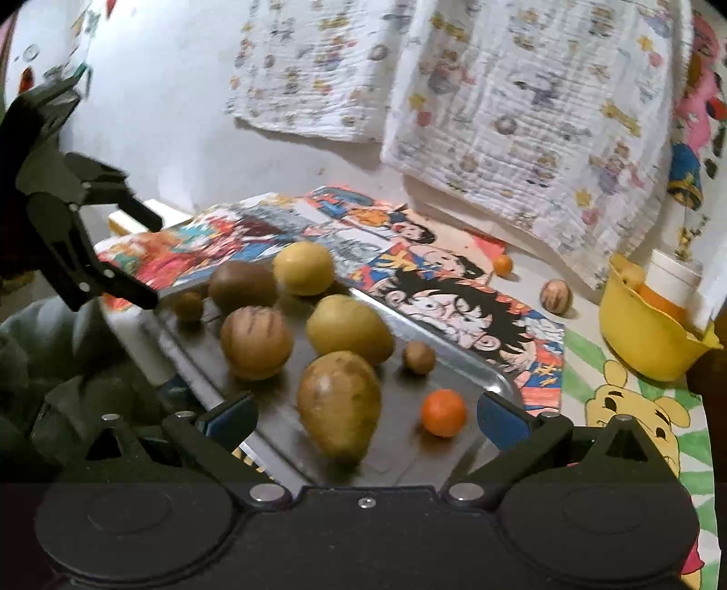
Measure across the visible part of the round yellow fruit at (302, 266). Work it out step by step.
Actual span ≈ 5.9 cm
Endpoints: (299, 242), (308, 299)
Span in the image = √((308 − 299)² + (299 − 242)²) = 58 px
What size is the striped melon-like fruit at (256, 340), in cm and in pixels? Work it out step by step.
Actual span ≈ 5.3 cm
Endpoints: (243, 307), (271, 377)
Span in the image = √((271 − 243)² + (377 − 307)²) = 75 px
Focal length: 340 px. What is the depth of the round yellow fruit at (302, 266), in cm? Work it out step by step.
Depth = focal length × actual span / span in the image = 340 × 5.9 / 58 = 34.6 cm
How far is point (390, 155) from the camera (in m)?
0.524
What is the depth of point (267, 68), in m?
0.626
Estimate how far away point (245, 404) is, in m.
0.106
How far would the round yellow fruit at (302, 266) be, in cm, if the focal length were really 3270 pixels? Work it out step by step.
Depth = focal length × actual span / span in the image = 3270 × 5.9 / 58 = 332.6 cm
